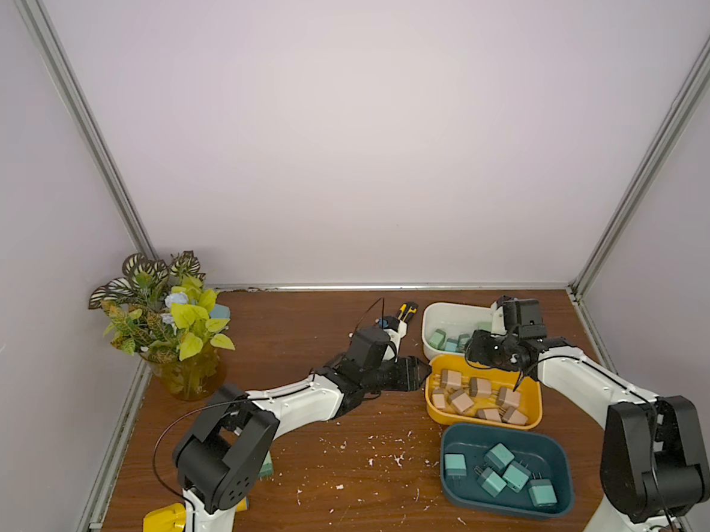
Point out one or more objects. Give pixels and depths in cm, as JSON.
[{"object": "teal plug", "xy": [493, 483], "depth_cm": 83.7}, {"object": "artificial plant in amber vase", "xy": [172, 322], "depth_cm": 82.1}]
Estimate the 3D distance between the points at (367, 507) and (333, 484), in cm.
7.9
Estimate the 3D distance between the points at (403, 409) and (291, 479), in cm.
29.0
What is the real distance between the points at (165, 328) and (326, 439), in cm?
41.2
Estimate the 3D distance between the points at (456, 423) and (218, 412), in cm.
55.1
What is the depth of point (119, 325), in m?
0.849
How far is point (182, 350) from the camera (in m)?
0.813
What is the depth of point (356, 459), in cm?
91.6
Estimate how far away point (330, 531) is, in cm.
83.3
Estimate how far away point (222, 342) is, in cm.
83.1
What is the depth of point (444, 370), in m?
1.026
